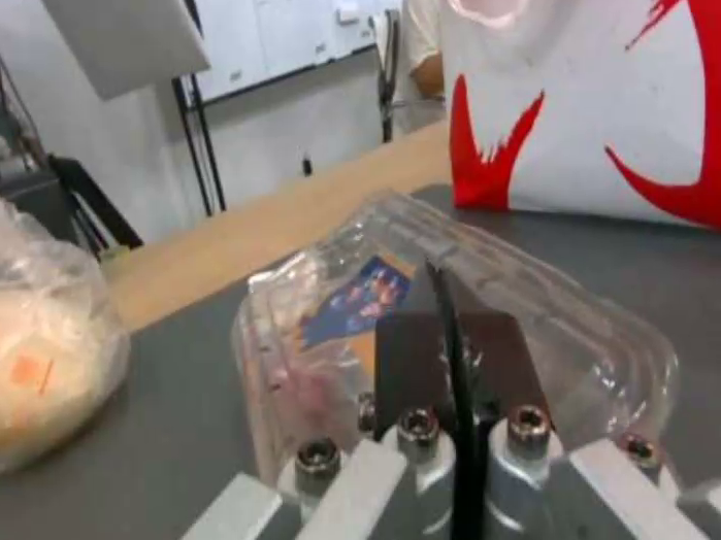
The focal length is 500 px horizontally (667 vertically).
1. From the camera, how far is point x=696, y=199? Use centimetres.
25.5 cm
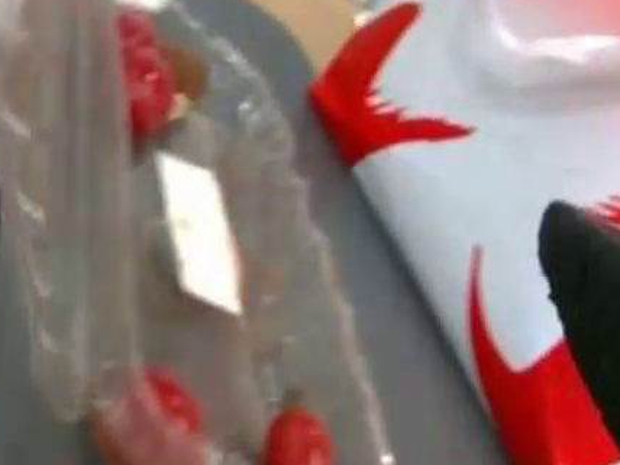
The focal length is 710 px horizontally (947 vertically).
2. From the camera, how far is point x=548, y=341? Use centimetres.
34.6 cm
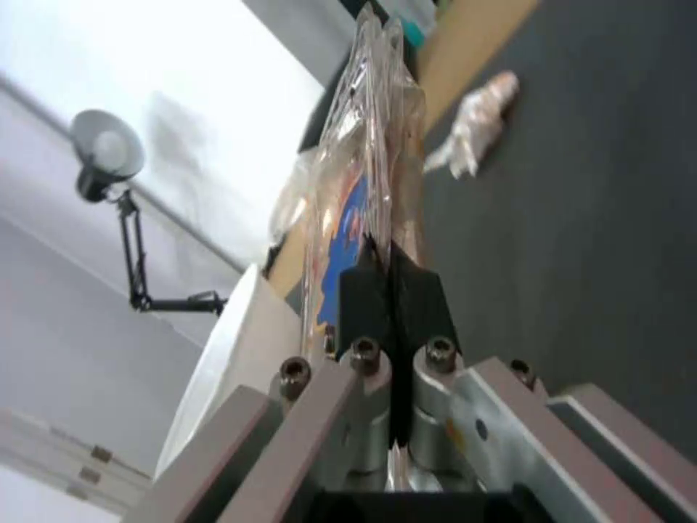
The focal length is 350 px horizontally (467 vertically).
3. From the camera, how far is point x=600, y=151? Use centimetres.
20.3 cm
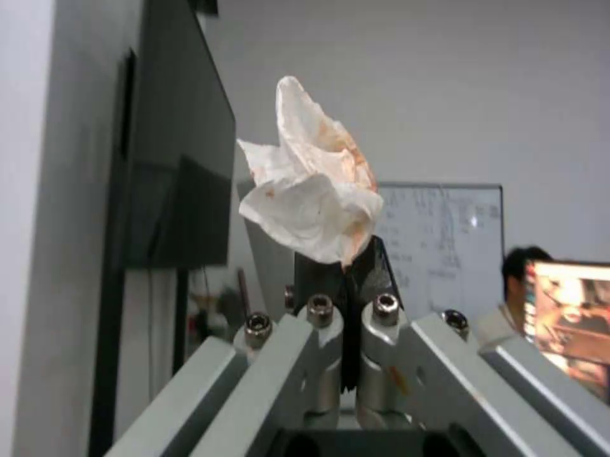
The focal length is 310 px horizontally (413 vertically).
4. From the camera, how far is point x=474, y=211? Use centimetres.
273.0 cm
